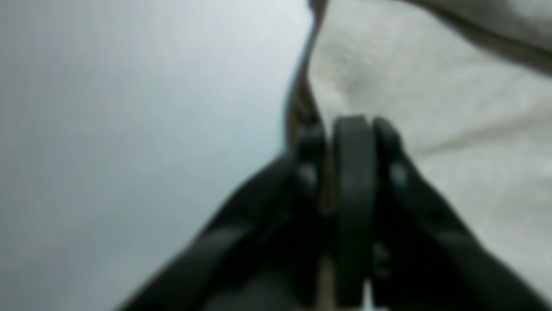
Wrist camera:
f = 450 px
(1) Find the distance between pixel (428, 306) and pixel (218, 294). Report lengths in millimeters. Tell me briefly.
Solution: Taking depth into account, pixel (428, 306) and pixel (218, 294) are 37 millimeters apart.
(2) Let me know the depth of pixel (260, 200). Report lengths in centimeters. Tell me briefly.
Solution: Pixel (260, 200) is at a depth of 9 centimeters.
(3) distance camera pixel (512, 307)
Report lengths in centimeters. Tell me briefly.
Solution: The camera is separated from pixel (512, 307) by 6 centimeters.
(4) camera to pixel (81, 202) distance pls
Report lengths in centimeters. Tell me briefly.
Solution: The camera is separated from pixel (81, 202) by 13 centimeters.
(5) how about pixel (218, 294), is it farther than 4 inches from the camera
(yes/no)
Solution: no
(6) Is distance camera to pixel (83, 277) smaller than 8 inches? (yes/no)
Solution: yes
